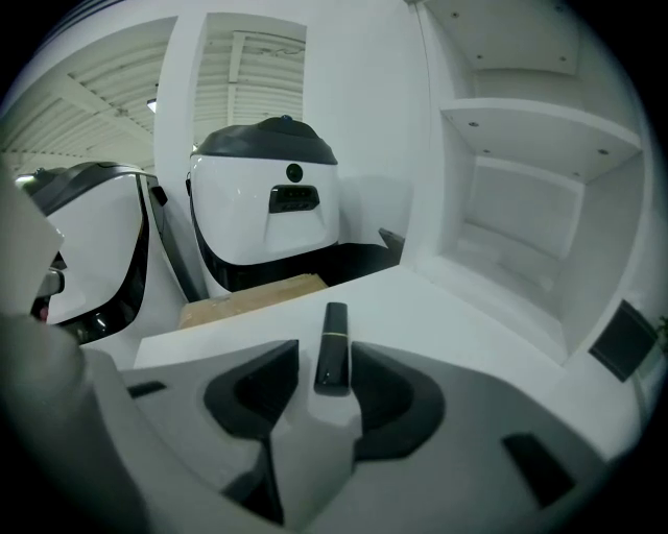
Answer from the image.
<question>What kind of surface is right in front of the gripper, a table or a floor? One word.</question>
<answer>Table</answer>
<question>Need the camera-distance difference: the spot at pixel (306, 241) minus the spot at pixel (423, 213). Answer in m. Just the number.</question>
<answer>0.297</answer>
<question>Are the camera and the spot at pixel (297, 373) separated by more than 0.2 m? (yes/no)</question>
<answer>No.</answer>
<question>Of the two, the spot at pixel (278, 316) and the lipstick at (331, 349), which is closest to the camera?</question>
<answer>lipstick at (331, 349)</answer>
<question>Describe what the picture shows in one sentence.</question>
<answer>A fisheye wrist view of a gripper at a dark slim tube on a white tabletop, with empty white shelves on the right and white-and-black robot-like machines behind.</answer>
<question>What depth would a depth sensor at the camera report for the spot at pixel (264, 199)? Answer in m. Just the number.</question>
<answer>0.384</answer>
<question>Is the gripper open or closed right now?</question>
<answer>Partly open, with a narrow gap</answer>
